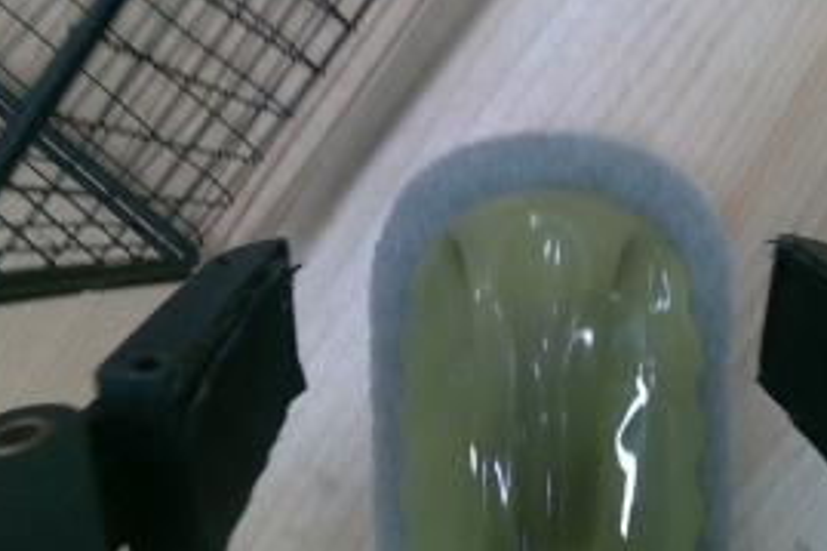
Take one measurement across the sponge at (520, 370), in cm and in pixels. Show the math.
Physical size ≈ 8.6 cm
Edge pixels: (373, 370), (724, 370)
Apparent size = 724 - 373 = 351 px
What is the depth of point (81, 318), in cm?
18.5
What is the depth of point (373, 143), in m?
0.171
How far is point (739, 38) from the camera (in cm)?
15.6
